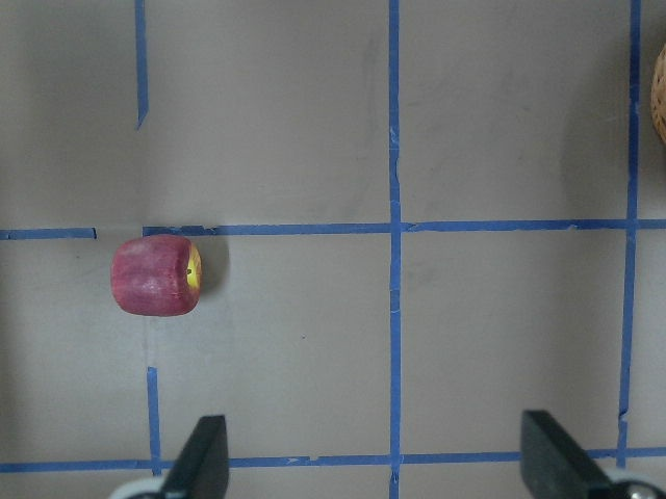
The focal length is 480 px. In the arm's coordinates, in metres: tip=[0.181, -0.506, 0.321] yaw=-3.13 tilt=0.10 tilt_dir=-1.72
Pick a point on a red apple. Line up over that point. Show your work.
Red apple: at (156, 269)
Spot straight below the gripper: (343, 303)
Gap right in the picture ≈ -0.160 m
Gap up in the picture ≈ 0.041 m
Picture right, in the arm's axes = (cos(yaw), sin(yaw)) = (cos(-3.13), sin(-3.13)) = (-1.000, -0.012)
Picture up, in the arm's axes = (-sin(yaw), cos(yaw)) = (0.012, -1.000)
Move = gap right * picture right + gap up * picture up = -0.160 * (-1.000, -0.012) + 0.041 * (0.012, -1.000) = (0.160, -0.039) m
New position = tip + move = (0.181, -0.506) + (0.160, -0.039) = (0.341, -0.545) m
Distance to move = sqrt(0.160^2 + (-0.039)^2) = 0.165 m
Lined up before the move (within 0.02 m)? 0.165 >= 0.02, so no
